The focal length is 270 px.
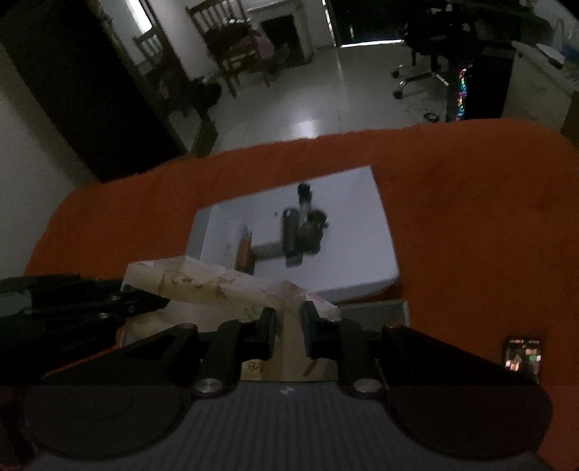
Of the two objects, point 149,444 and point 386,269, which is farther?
point 386,269

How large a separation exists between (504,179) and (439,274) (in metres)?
0.280

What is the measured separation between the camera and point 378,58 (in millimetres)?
1885

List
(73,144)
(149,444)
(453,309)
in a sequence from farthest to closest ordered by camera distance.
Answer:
1. (73,144)
2. (453,309)
3. (149,444)

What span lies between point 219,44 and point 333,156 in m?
1.919

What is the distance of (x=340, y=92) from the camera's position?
1646mm

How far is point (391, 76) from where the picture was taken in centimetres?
163.0

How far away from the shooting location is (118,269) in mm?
576

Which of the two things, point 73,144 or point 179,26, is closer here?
point 73,144

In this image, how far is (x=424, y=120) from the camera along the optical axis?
4.072 ft

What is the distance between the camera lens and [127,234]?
2.098 ft

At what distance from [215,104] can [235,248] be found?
7.018ft

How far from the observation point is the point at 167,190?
68.5 centimetres

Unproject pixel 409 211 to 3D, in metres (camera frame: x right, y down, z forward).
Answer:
(0.222, -0.055, 0.452)

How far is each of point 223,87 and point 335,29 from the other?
4.440 ft

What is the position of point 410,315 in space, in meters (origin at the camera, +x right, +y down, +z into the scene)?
(0.181, 0.108, 0.353)

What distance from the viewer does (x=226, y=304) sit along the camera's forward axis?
0.470ft

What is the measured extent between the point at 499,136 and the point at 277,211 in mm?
569

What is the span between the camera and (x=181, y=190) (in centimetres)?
66.0

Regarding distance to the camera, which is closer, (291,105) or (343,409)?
(343,409)

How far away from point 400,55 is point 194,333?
2666 mm

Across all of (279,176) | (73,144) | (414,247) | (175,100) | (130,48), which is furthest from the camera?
(175,100)

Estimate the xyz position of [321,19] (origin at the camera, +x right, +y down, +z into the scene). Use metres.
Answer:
(0.363, -2.302, 2.089)
